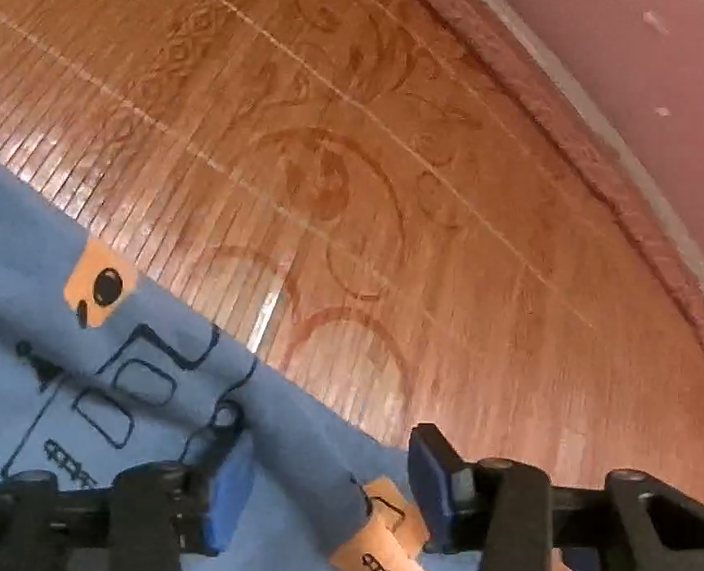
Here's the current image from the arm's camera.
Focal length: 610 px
Query: Along the viewing direction, how far away is the point at column 384, row 271? Roughly is fine. Say it as you would aloud.
Result: Twenty-two centimetres.
Query: What is the depth value of the point at column 271, row 24? Roughly is fine. Say it as you would aloud.
Result: Twenty-one centimetres.
Query: For this image, determine the depth of the point at column 42, row 526. Roughly is fine. Say it as you would aloud.
Result: Seven centimetres.
Query: how far past the point at column 144, row 153 is the point at column 345, row 195, depth-wise
Roughly is fine. Say it as you would aloud.
Result: Five centimetres.
